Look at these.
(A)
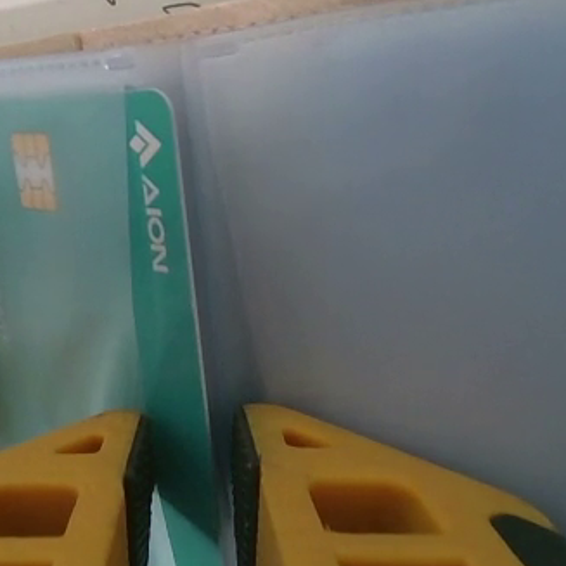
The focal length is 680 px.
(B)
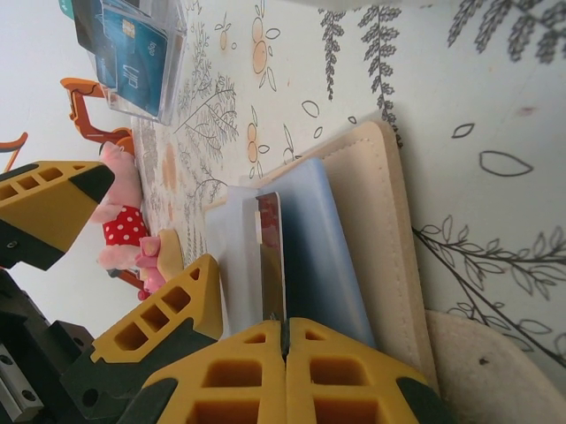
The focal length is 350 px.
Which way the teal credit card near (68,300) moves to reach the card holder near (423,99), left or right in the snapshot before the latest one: right.
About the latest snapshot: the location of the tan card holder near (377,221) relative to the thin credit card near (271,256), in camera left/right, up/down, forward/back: 25 mm to the right, 11 mm up and 21 mm back
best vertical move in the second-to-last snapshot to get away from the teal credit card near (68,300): down
